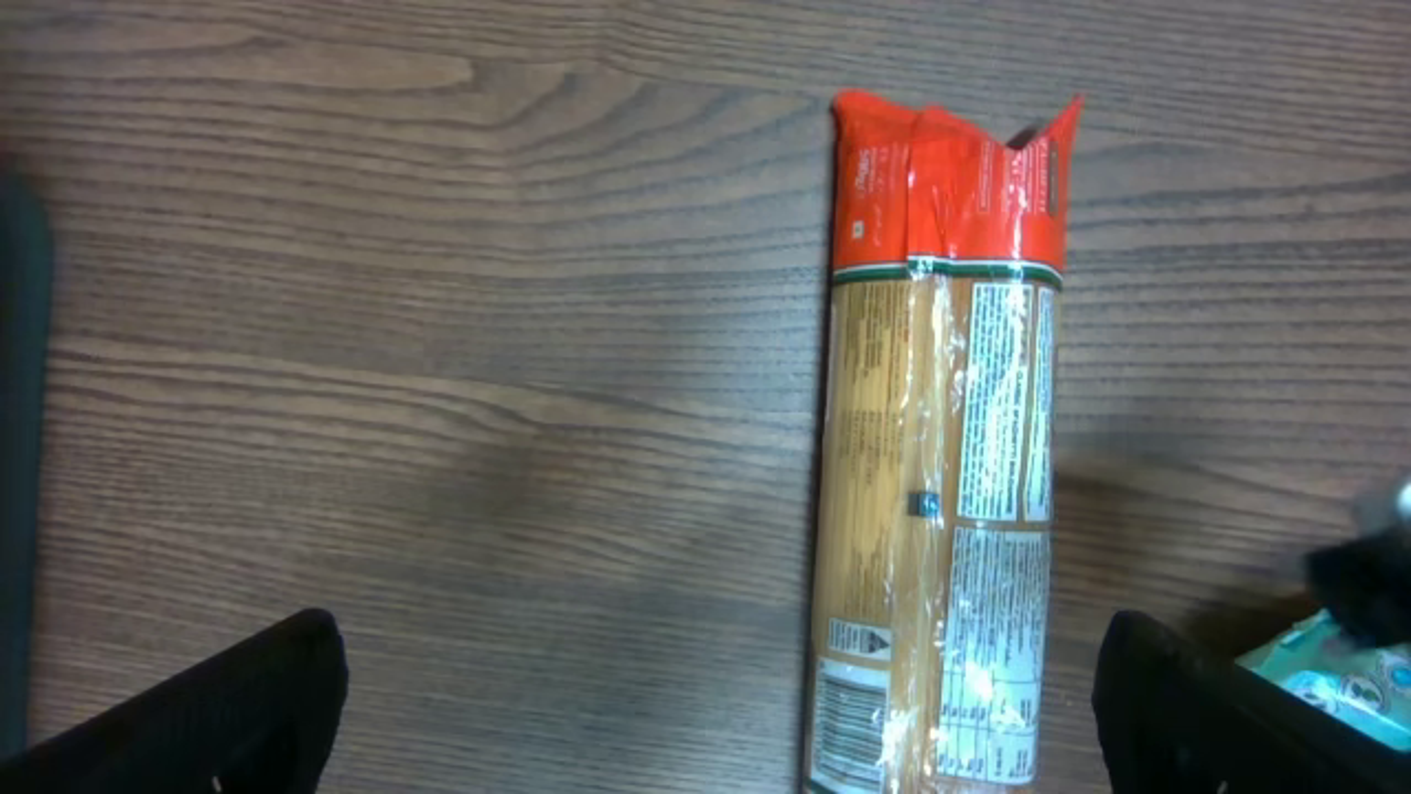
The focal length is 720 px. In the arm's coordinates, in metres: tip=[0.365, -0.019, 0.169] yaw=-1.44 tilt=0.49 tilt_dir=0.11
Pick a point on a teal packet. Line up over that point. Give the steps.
Teal packet: at (1345, 680)
Where the gripper would land: (702, 501)
Offset right in the picture ≈ 0.209 m
Offset up in the picture ≈ -0.052 m
Picture right, in the arm's axes = (cos(yaw), sin(yaw)) = (cos(-1.44), sin(-1.44)) = (0.130, -0.991)
Picture up, in the arm's axes = (-sin(yaw), cos(yaw)) = (0.991, 0.130)
Move = offset right · picture right + offset up · picture up = 0.209 · (0.130, -0.991) + (-0.052) · (0.991, 0.130) = (-0.024, -0.214) m
Target = tip + move = (0.365, -0.019) + (-0.024, -0.214) = (0.341, -0.233) m
Distance to move = √((-0.024)² + (-0.214)²) = 0.215 m
Already lined up (within 0.02 m)? 0.215 ≥ 0.02, so no
